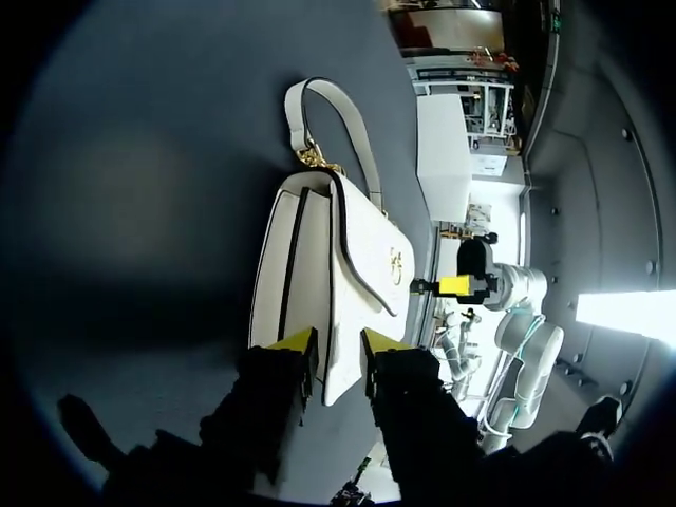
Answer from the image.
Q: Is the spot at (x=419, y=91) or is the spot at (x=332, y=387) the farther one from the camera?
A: the spot at (x=419, y=91)
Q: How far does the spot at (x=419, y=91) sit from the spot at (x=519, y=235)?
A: about 4.414 m
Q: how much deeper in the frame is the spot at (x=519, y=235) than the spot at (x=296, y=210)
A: about 4.224 m
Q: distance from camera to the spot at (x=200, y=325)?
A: about 0.101 m
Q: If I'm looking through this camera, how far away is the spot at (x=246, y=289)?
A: about 0.129 m
